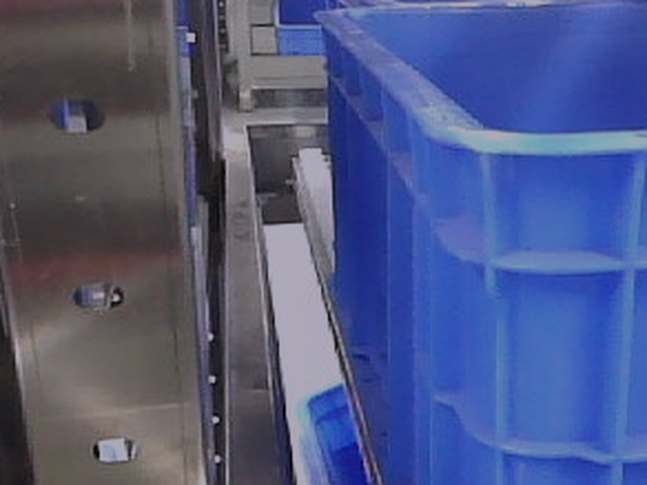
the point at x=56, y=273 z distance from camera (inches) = 11.3
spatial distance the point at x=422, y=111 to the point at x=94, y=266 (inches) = 3.6
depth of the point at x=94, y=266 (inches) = 11.3
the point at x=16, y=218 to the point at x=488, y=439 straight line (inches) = 5.1
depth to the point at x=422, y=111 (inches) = 11.0
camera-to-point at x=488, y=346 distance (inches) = 10.6
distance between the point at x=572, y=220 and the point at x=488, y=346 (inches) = 1.5
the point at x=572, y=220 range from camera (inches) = 9.9
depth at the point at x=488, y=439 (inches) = 10.8
